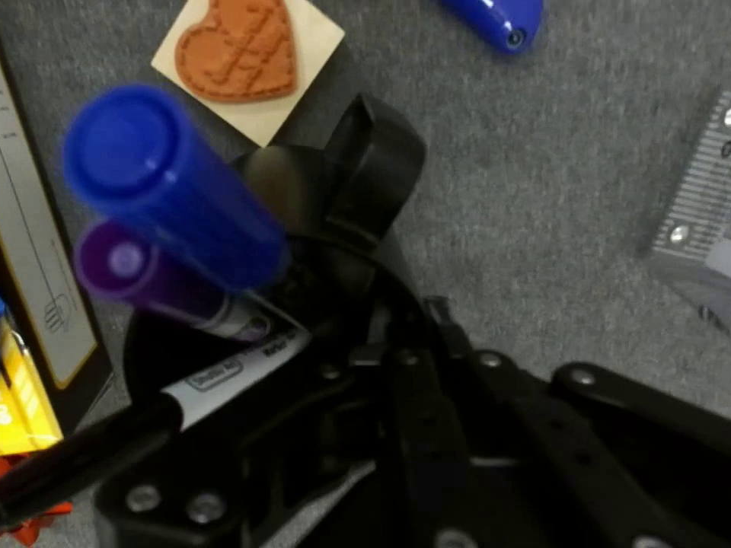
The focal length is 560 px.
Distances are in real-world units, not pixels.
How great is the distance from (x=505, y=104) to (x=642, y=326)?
12.6cm

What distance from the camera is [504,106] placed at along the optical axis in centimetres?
23.3

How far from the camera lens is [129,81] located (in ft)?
0.707

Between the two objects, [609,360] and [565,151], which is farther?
[609,360]

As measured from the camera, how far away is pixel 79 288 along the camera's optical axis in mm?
234

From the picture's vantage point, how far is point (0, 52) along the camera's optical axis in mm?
201

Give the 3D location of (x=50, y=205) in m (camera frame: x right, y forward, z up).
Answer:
(-0.130, 0.221, 0.028)

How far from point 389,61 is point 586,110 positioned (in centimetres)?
8.4

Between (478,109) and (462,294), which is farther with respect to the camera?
(462,294)

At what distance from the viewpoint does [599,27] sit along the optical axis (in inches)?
8.90

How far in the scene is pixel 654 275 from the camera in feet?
0.858

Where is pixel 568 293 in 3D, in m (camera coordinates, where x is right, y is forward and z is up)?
(0.092, 0.265, -0.009)

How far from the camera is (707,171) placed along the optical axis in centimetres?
22.7

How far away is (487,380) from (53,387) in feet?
0.538

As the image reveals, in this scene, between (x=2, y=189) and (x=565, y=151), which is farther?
(x=565, y=151)

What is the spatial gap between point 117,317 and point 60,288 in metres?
0.035

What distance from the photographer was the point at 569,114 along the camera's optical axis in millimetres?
236
